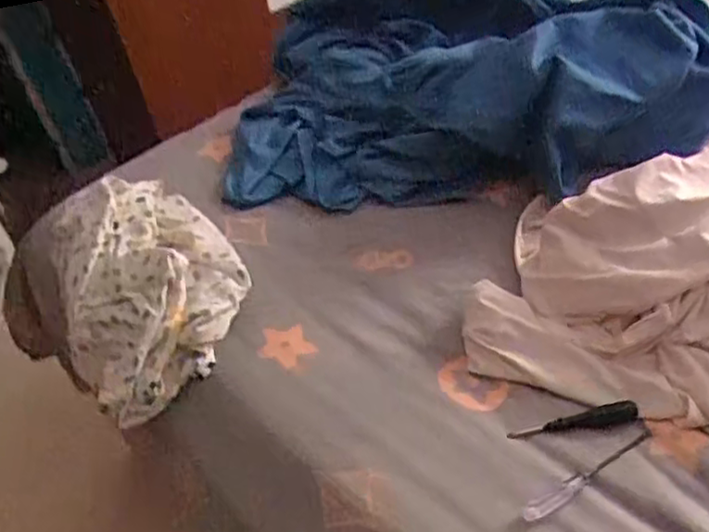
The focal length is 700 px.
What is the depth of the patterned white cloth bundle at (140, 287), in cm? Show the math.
Opposite edges: (70, 200), (208, 375)
Physical span ≈ 20.4 cm
Apparent span = √((208 − 70)² + (375 − 200)²) = 223 px
Distance = focal length × physical span / apparent span = 700 × 20.4 / 223 = 64.0 cm
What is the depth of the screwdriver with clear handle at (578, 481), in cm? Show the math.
Opposite edges: (521, 516), (650, 436)
Physical span ≈ 11.3 cm
Apparent span = √((650 − 521)² + (516 − 436)²) = 152 px
Distance = focal length × physical span / apparent span = 700 × 11.3 / 152 = 52.0 cm
